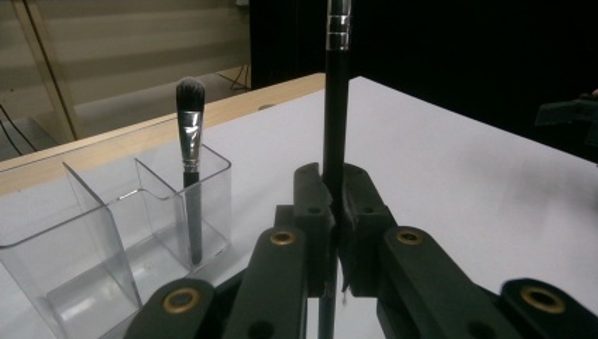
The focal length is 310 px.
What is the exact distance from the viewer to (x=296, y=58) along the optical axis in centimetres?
154.9

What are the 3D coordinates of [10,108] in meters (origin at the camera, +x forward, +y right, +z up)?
(1.088, -1.034, 0.220)

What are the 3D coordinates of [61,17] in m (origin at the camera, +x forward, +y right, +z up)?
(1.100, -0.863, 0.549)

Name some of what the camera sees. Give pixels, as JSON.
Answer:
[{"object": "thin black brush handle", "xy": [336, 120]}]

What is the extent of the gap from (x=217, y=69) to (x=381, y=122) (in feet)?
4.880

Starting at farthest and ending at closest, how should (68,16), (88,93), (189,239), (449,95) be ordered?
(88,93) → (68,16) → (449,95) → (189,239)

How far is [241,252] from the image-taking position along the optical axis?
0.264 meters

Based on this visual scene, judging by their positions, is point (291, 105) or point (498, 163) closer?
point (498, 163)

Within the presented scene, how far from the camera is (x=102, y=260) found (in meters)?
0.167

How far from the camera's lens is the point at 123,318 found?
0.200 m

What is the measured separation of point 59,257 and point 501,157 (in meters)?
0.523

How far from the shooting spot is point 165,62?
149.3 centimetres

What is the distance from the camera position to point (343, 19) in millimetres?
79

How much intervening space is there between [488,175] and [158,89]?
6.631 feet

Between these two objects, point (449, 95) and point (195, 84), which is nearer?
point (195, 84)

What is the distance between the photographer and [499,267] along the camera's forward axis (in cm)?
28.4

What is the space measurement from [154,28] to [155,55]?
11.9 centimetres

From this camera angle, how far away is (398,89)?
1.153 metres
